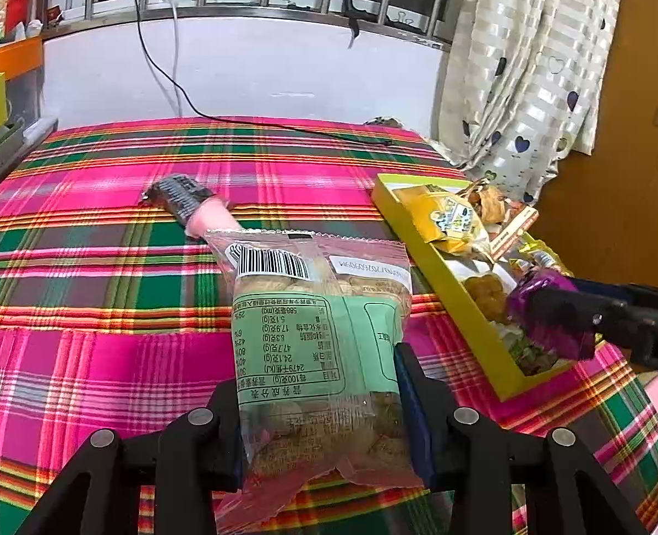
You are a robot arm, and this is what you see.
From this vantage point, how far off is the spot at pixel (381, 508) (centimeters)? 15.3 centimeters.
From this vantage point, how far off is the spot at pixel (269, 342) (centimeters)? 8.9 centimeters.
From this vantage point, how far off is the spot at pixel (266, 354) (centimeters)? 8.6 centimeters.
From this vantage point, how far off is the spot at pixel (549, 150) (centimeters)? 80.9 centimeters.
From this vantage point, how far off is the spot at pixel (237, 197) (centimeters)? 36.0 centimeters.
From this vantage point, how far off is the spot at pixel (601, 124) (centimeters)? 70.5 centimeters.
